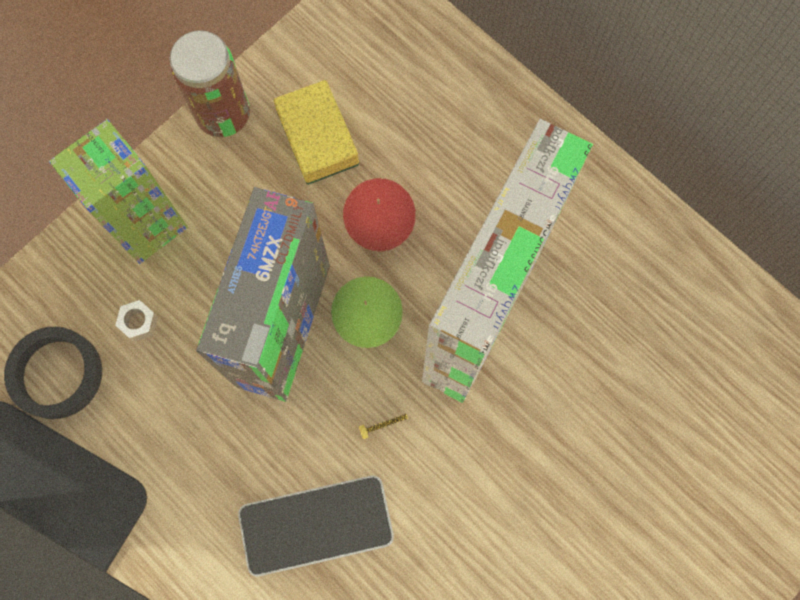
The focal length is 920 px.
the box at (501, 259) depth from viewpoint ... 77.2 centimetres
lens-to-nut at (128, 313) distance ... 104.3 centimetres
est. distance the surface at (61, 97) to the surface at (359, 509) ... 130.4 centimetres
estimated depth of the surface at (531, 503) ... 100.2 centimetres
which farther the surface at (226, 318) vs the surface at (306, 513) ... The surface at (306, 513)
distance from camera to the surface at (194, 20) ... 195.4 centimetres
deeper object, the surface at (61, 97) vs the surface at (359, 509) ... The surface at (61, 97)
